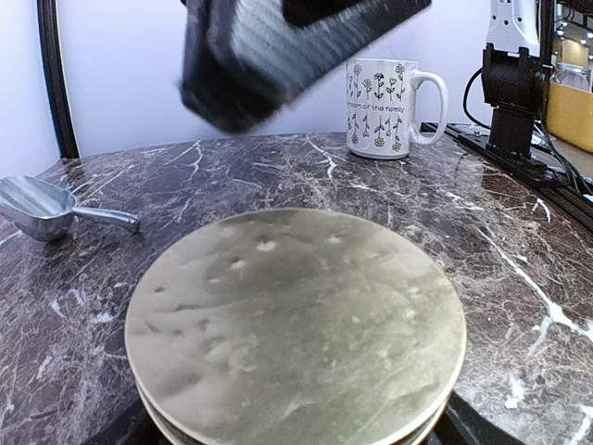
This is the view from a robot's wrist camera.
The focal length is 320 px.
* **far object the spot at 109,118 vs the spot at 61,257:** The spot at 109,118
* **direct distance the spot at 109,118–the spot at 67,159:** 0.12 m
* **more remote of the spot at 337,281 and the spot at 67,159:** The spot at 67,159
